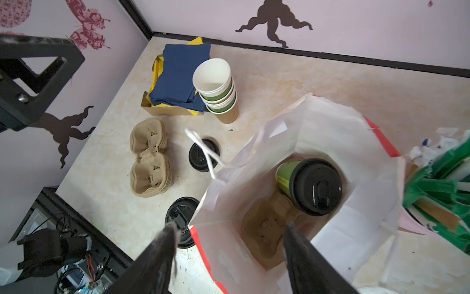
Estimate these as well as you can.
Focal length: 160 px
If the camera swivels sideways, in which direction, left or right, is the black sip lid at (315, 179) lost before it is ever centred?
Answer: left
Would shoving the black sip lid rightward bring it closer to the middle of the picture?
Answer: no
